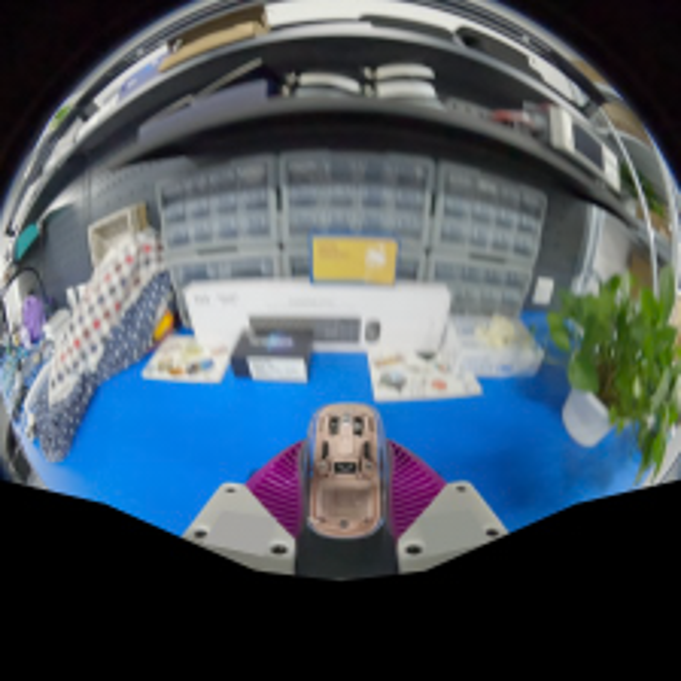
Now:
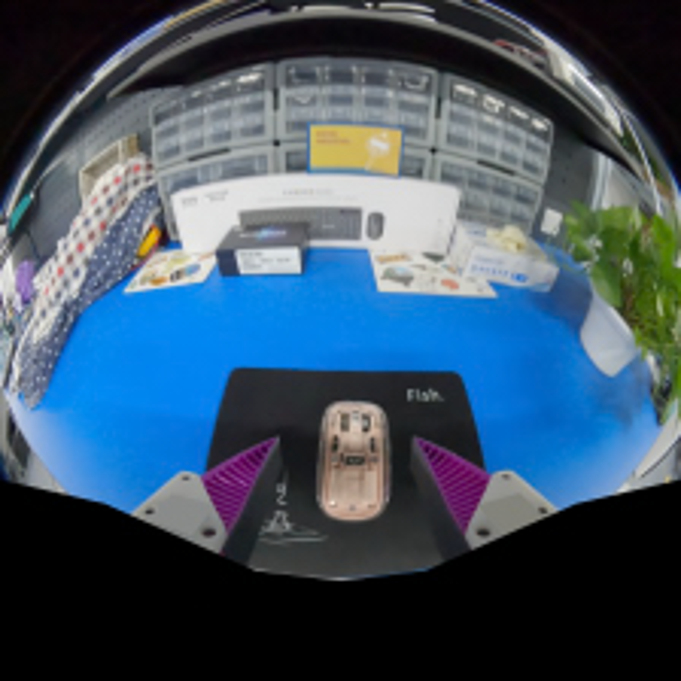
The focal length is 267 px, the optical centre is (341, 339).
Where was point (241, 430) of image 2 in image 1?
hidden
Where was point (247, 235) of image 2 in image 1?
[257, 342]
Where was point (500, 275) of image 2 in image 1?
[486, 369]
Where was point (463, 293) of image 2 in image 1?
[451, 393]
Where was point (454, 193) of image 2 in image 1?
[445, 295]
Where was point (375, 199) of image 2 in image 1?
[372, 308]
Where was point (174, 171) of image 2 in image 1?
[185, 262]
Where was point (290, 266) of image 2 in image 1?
[297, 376]
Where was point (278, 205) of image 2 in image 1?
[284, 312]
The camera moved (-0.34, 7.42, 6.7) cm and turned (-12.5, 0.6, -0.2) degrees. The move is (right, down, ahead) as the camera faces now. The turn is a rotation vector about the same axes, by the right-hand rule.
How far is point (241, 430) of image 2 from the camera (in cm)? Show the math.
Match in image 1: hidden, so can't triangulate
Depth by eye ≈ 23.4 cm
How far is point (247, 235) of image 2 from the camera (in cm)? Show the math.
Match in image 1: (257, 342)
Lens distortion: too large to triangulate
Depth by eye ≈ 40.7 cm
